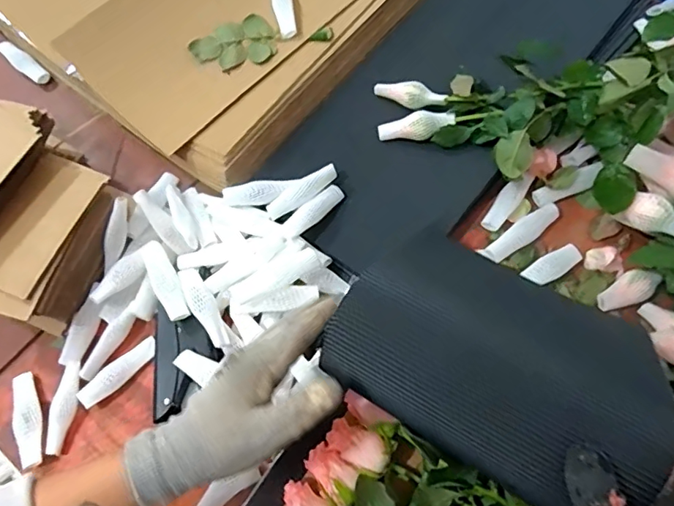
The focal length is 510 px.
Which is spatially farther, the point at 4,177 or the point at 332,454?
the point at 4,177

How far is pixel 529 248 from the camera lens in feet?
1.816

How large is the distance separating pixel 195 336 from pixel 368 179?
0.255m

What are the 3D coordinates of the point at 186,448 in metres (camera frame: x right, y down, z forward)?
(-0.092, 0.120, 0.312)

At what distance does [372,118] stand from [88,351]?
40.3cm

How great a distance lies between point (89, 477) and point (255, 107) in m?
0.424

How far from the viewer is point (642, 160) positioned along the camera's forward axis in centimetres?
50.9

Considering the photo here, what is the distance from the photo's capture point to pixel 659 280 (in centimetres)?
52.2

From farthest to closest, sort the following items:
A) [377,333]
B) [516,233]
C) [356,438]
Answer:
[516,233]
[356,438]
[377,333]

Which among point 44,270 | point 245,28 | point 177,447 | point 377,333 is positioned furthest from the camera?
point 245,28

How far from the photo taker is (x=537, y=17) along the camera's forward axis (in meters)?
0.777

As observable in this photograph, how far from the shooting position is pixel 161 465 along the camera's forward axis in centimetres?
30.9

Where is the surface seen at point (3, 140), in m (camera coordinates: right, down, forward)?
(-0.332, -0.111, 0.511)

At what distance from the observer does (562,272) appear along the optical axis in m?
0.532

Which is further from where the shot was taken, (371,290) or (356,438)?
(356,438)

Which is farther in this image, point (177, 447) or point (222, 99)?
point (222, 99)

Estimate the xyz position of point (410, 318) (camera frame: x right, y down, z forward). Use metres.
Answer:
(0.049, 0.044, 0.342)

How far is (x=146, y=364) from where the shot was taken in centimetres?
52.3

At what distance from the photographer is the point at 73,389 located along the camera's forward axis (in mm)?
506

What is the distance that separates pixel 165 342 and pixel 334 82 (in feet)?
1.172

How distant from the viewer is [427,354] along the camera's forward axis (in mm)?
339

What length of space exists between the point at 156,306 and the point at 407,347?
304mm
